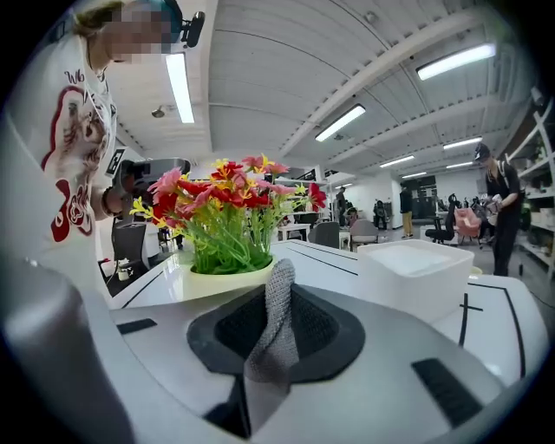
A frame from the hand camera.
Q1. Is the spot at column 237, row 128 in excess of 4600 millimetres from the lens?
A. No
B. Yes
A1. A. No

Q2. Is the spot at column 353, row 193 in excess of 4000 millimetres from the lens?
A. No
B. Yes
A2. B. Yes

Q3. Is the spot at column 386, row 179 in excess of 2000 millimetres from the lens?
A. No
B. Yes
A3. B. Yes

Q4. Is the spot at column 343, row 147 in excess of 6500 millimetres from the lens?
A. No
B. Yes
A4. A. No

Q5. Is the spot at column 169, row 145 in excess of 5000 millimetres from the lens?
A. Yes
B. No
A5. B. No

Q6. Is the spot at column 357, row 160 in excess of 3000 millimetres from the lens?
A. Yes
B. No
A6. A. Yes

